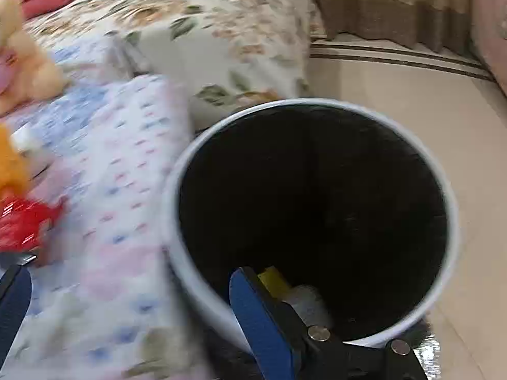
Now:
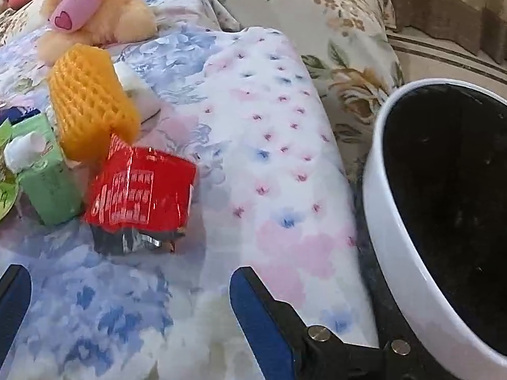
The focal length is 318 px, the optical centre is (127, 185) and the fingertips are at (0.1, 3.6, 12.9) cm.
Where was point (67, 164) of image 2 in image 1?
out of view
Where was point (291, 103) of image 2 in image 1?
[145, 145]
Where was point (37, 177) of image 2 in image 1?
out of view
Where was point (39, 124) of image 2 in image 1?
out of view
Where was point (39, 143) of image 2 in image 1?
out of view
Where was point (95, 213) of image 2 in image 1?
out of view
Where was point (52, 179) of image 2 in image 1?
out of view
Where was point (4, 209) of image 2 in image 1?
out of view
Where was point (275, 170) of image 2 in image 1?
[118, 202]
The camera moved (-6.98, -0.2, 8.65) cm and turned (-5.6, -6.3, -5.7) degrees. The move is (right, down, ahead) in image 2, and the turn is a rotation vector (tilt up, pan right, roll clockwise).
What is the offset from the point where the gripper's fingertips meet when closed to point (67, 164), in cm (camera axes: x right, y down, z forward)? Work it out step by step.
Match in image 1: out of view, so can't triangulate
Depth by eye ≈ 20.2 cm
Right of the camera = (x - centre x) × depth / focal length = (67 - 127) × 20.2 / 318 = -3.8 cm
Down from the camera = (y - centre y) × depth / focal length = (164 - 185) × 20.2 / 318 = -1.3 cm
Offset = (right, down, depth) - fingertips = (-3.8, -1.3, 20.2) - (0.1, 3.6, 12.9) = (-3.9, -4.9, 7.3) cm
Is that point where the fingertips would close? no
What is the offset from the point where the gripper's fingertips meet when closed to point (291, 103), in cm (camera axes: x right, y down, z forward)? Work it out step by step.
Match in image 1: (145, 145)
Lens distortion: too large to triangulate
Depth by eye ≈ 21.8 cm
Right of the camera ≈ 12.7 cm
Down from the camera ≈ -6.4 cm
Offset = (right, down, depth) - fingertips = (12.7, -6.4, 21.8) - (0.1, 3.6, 12.9) = (12.6, -10.0, 8.9) cm
Is that point where the fingertips would close? no
